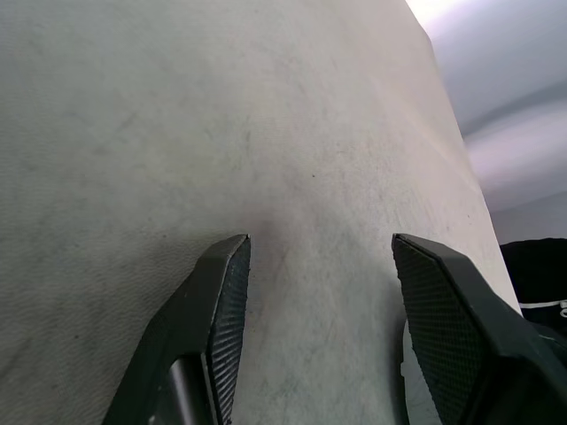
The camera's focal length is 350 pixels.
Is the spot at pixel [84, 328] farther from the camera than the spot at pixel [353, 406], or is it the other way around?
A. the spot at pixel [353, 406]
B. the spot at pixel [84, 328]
A
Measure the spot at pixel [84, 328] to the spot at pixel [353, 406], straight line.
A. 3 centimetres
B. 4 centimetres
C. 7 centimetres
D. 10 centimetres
D
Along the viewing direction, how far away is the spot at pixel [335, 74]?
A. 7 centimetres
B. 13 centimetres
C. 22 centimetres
C
